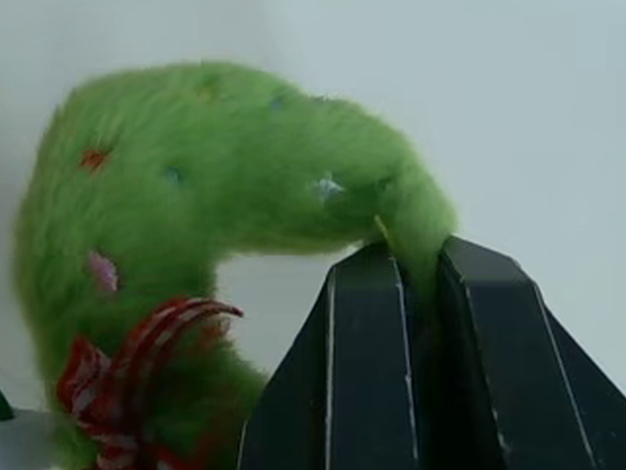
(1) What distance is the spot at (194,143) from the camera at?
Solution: 4.2 in
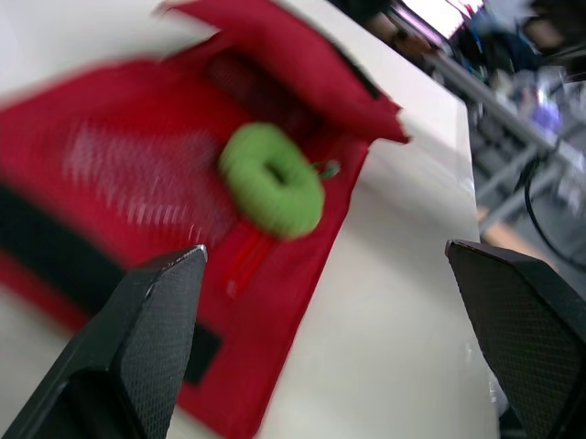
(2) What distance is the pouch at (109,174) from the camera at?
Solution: 6.2 in
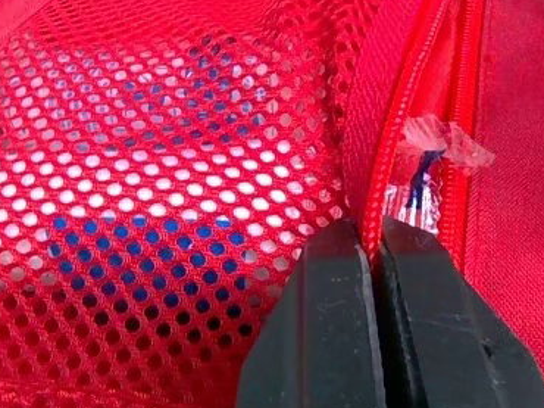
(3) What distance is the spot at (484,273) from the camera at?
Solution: 4.4 in
